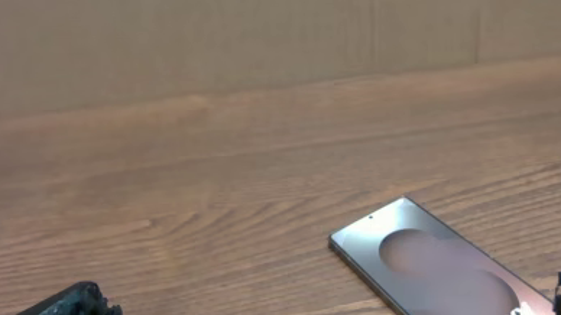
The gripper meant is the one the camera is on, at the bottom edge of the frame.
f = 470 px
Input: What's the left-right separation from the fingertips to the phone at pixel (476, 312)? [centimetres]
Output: right by 8.6
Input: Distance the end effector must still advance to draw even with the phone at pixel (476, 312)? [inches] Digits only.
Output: 5.5
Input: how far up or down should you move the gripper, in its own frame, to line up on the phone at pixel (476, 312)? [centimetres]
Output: down by 14.8
